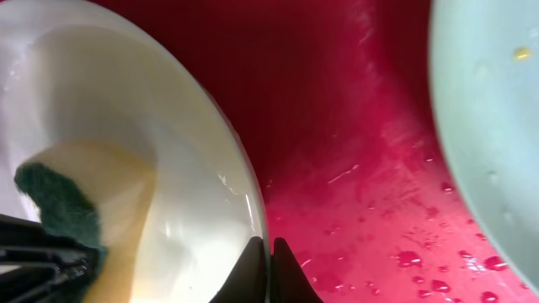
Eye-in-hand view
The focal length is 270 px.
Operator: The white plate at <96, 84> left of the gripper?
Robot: yes
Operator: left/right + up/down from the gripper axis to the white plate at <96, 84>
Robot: Move the gripper 7.5cm to the left and 4.8cm up.
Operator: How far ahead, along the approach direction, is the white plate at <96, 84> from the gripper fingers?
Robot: 4.7cm from the fingertips.
